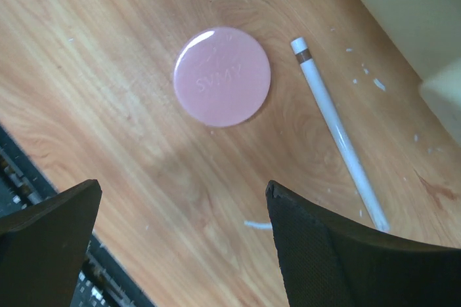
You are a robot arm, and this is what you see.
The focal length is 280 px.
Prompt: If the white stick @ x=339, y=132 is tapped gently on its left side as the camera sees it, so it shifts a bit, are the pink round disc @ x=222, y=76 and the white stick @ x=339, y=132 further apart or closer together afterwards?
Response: further apart

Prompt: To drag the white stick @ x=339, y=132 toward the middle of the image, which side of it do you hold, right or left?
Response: left

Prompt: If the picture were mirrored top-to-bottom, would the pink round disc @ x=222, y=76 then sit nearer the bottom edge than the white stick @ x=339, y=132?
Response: yes

